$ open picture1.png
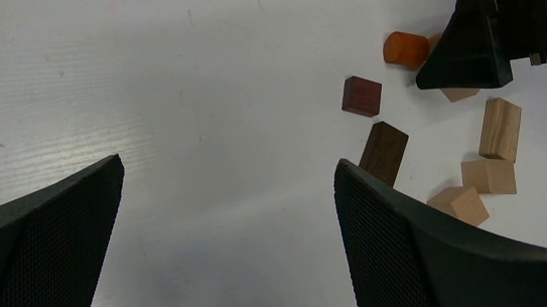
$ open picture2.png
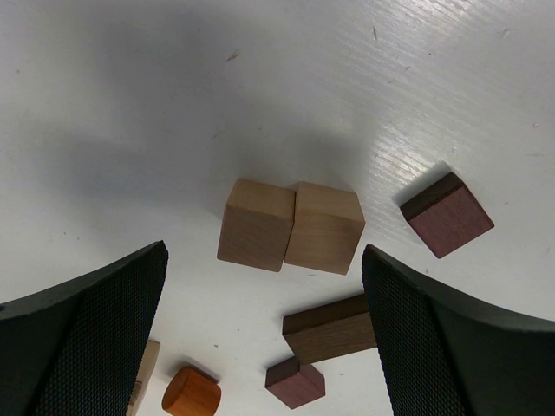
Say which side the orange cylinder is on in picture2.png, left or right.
Left.
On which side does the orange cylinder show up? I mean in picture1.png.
Right.
